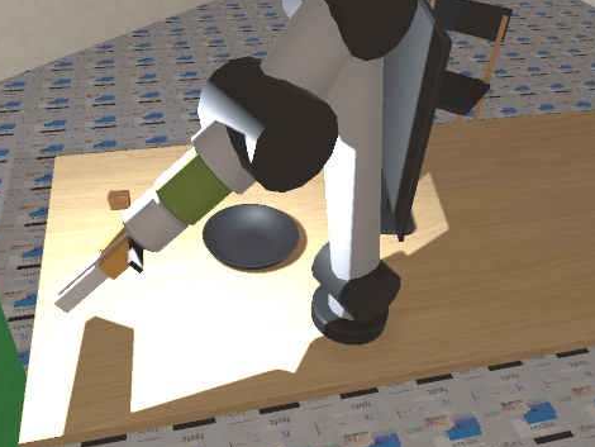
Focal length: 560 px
the point at (66,321)/the bowl at (251,236) farther from lens: bowl at (251,236)
estimated 3D distance, the bowl at (251,236) to the point at (299,260) (metres): 0.12
greater camera distance (the point at (114,194), the point at (343,177)): point at (114,194)
camera range gap the point at (266,218) over the point at (42,445) (metres): 0.38
camera depth of the point at (172,156) (metres): 1.38
